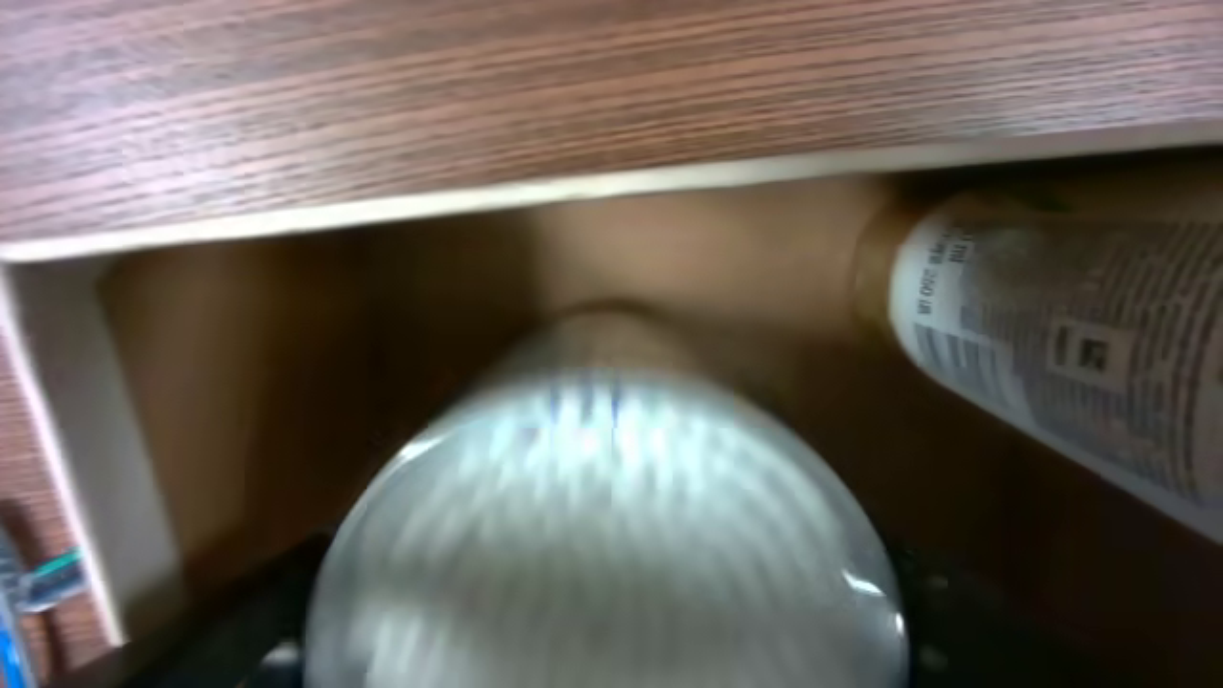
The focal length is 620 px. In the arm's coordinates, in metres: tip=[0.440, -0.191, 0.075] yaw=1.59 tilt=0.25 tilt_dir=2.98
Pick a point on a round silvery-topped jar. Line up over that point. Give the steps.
Round silvery-topped jar: at (602, 536)
Going straight down, the gripper lands at: (607, 564)
Error right in the image ≈ -0.002 m
Error up in the image ≈ 0.017 m
Image right, in the arm's axes = (cos(yaw), sin(yaw)) = (cos(1.59), sin(1.59)) = (-0.019, 1.000)
Image up, in the arm's axes = (-sin(yaw), cos(yaw)) = (-1.000, -0.019)
Move = error right × image right + error up × image up = -0.002 × (-0.019, 1.000) + 0.017 × (-1.000, -0.019) = (-0.017, -0.002) m
Goal = tip + move = (0.440, -0.191) + (-0.017, -0.002) = (0.423, -0.193) m
Length of the move = √((-0.017)² + (-0.002)²) = 0.017 m
Lined up to begin with (within 0.02 m)? 0.017 < 0.02, so yes
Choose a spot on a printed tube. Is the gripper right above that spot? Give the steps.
Printed tube: at (1071, 354)
Going straight down, the gripper lands at: (607, 564)
Error right in the image ≈ 0.070 m
Error up in the image ≈ 0.033 m
Image right, in the arm's axes = (cos(yaw), sin(yaw)) = (cos(1.59), sin(1.59)) = (-0.019, 1.000)
Image up, in the arm's axes = (-sin(yaw), cos(yaw)) = (-1.000, -0.019)
Move = error right × image right + error up × image up = 0.070 × (-0.019, 1.000) + 0.033 × (-1.000, -0.019) = (-0.034, 0.069) m
Goal = tip + move = (0.440, -0.191) + (-0.034, 0.069) = (0.406, -0.122) m
Length of the move = √((-0.034)² + 0.069²) = 0.077 m
Lined up (within 0.02 m)? 0.077 ≥ 0.02, so no
